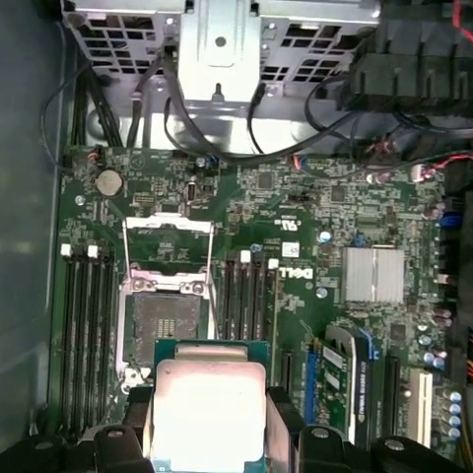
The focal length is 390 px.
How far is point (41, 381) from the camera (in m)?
0.30
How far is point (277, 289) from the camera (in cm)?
30.5
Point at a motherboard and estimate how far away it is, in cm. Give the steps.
Location: (180, 246)
Edges: (54, 289), (444, 311)
Size in the image = √((444 - 54)² + (311 - 289)²) = 391 px
Actual size ≈ 30.4 cm
Distance from the camera = focal length × actual size / size in the image = 390 × 30.4 / 391 = 30.3 cm
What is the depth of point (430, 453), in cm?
9.7
